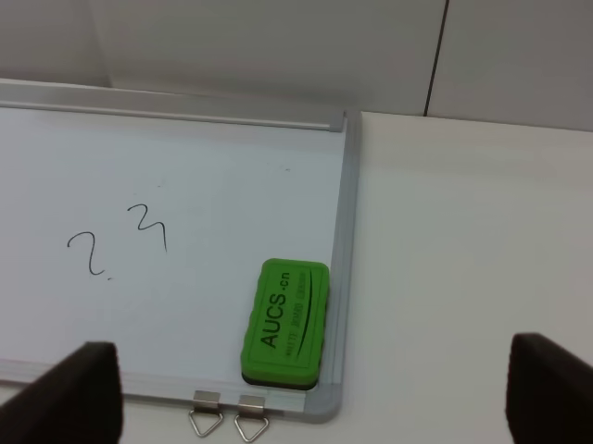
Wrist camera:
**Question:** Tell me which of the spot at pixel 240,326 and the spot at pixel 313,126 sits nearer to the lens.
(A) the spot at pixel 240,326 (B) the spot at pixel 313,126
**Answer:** A

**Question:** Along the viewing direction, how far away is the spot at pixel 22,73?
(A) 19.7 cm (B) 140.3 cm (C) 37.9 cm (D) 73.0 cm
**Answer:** D

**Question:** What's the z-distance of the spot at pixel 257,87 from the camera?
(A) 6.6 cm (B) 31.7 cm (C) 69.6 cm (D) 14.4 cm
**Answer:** C

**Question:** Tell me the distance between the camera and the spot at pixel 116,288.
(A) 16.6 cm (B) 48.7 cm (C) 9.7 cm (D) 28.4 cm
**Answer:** B

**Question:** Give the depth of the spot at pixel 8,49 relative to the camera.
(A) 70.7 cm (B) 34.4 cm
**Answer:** A

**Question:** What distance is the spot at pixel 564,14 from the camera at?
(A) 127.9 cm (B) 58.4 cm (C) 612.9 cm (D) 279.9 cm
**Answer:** B

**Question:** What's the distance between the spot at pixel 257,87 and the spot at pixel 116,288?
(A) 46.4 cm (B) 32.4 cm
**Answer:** B

